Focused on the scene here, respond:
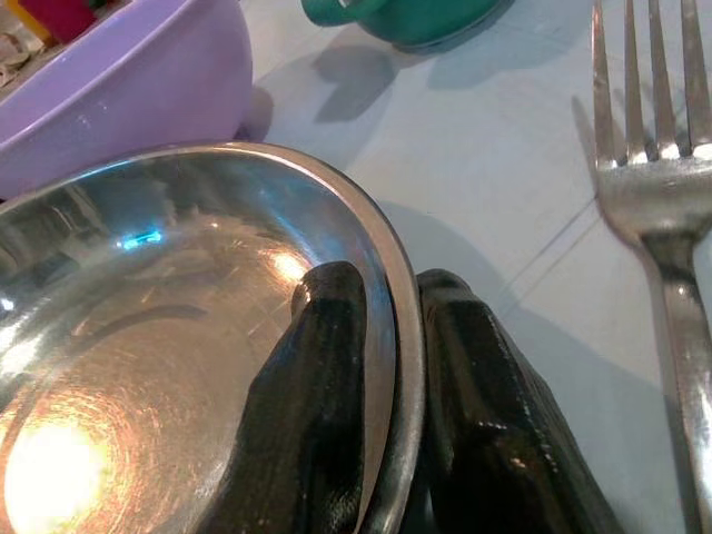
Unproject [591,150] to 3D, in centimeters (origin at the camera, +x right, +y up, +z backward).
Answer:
(6.4, 3.0, -12.2)

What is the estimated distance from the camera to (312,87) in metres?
0.220

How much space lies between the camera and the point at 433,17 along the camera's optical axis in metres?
0.170

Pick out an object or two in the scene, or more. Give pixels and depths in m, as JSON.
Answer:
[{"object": "fork", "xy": [656, 167], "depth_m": 0.105}]

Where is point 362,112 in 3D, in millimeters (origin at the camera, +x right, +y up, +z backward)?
(3, 61, -186)

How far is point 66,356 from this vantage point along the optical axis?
15.2 centimetres

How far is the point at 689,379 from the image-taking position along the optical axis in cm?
7.9

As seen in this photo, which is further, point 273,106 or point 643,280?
point 273,106

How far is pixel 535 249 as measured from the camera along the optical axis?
0.111 metres

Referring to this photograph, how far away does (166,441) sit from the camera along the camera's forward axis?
0.390 ft

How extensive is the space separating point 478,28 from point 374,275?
0.133m

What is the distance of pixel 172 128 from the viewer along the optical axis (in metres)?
0.157

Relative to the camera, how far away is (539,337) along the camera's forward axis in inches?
3.80

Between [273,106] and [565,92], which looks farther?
[273,106]

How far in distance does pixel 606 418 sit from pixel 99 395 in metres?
0.136

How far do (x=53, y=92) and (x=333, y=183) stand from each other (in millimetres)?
201

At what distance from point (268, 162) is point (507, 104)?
8.1 centimetres

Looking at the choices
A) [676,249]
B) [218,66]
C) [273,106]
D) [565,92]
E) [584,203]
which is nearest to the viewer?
[676,249]
